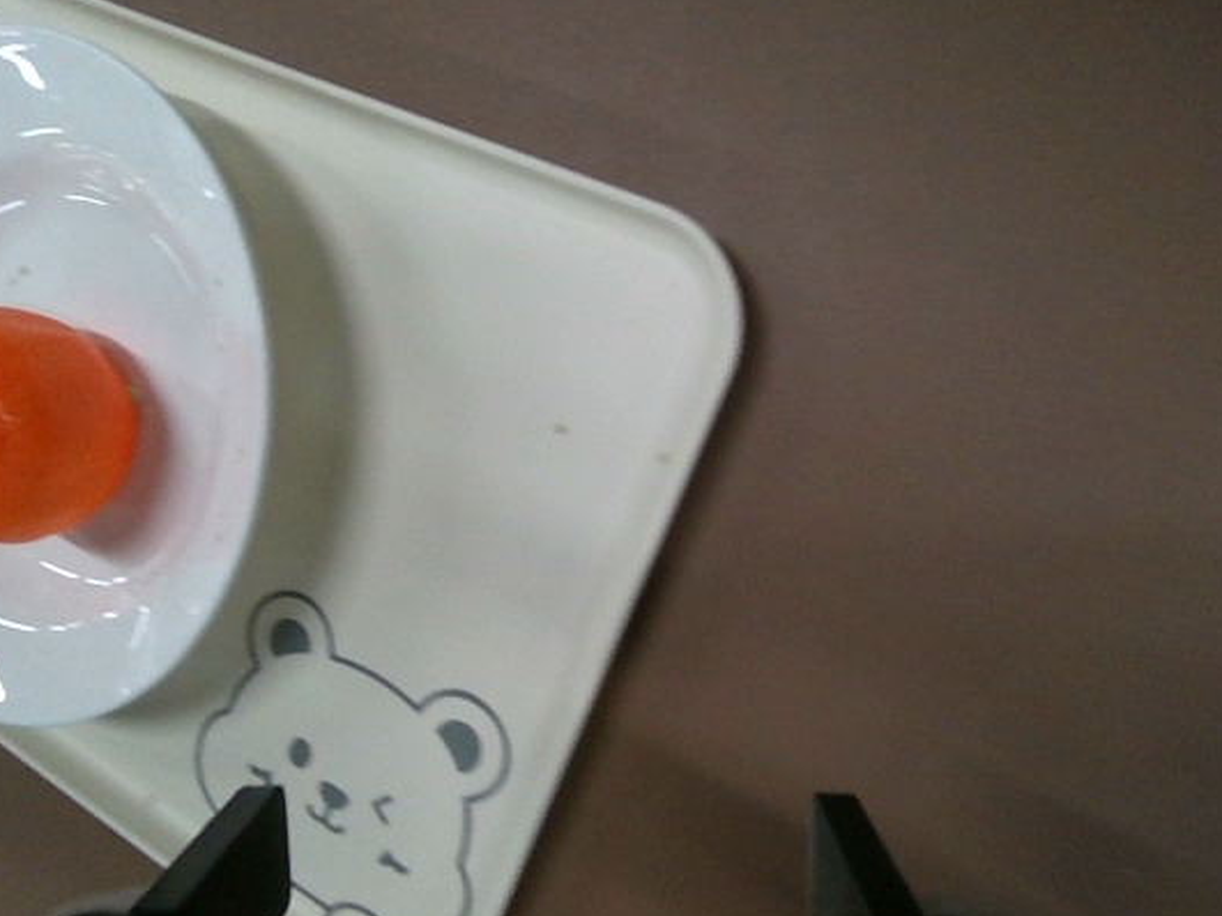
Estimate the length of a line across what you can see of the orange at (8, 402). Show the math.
True size ≈ 7.2 cm
Opposite edges: (8, 309), (8, 542)
Size in pixels = 542 − 309 = 233 px
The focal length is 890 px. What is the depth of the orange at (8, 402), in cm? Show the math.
Distance = focal length × true size / size in pixels = 890 × 7.2 / 233 = 27.5 cm
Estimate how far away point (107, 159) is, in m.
0.293
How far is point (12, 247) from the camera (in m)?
0.319
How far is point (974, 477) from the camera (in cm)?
22.1
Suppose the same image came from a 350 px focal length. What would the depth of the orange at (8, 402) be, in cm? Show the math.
Distance = focal length × true size / size in pixels = 350 × 7.2 / 233 = 10.8 cm
